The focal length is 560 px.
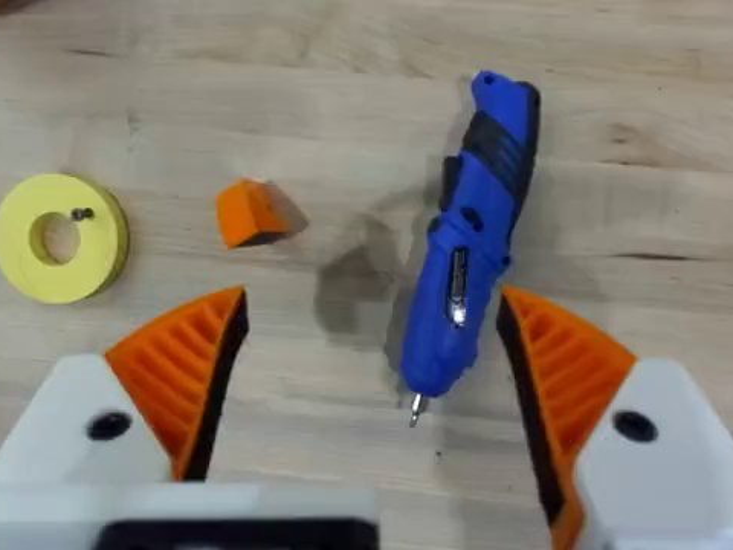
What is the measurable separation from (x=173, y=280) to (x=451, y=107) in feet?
0.75

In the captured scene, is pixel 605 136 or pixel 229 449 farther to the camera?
pixel 229 449

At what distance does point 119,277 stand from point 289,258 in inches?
4.86

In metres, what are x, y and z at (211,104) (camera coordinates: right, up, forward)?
(-0.107, 0.118, 0.383)

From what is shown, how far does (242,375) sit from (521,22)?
0.31 metres

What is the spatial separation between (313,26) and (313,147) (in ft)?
0.27

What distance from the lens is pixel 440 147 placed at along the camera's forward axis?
1.244 ft

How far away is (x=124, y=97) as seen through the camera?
0.39m

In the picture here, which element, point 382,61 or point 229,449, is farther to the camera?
point 229,449

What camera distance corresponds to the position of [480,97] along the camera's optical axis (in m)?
0.34

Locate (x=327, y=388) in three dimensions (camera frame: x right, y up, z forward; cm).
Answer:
(-2.8, -8.1, 39.8)

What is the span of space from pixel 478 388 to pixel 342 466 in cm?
11.2

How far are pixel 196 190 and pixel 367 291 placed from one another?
0.457 ft

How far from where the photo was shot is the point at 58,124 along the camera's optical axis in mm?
388

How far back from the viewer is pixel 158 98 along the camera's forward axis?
384mm

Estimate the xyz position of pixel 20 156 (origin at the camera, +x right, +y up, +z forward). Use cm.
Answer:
(-24.7, 8.5, 39.2)

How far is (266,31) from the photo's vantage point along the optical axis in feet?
1.24

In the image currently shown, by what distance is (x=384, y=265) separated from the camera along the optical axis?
38.8 centimetres

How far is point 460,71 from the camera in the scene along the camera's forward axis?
374 millimetres

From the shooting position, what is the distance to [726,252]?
37.8cm
